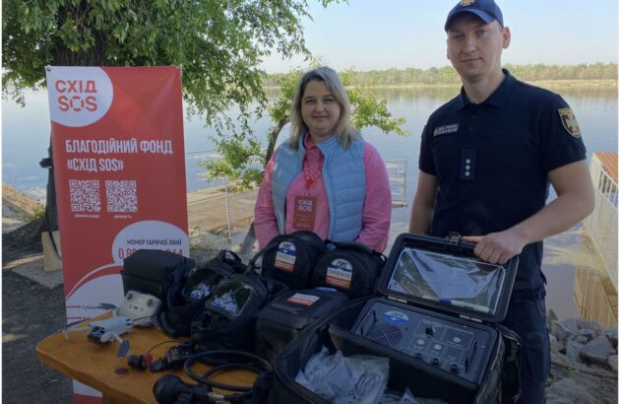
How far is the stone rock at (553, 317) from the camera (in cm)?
487.1
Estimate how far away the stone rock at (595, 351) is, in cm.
380.9
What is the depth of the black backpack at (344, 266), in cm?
158.9
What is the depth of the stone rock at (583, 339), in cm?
409.4
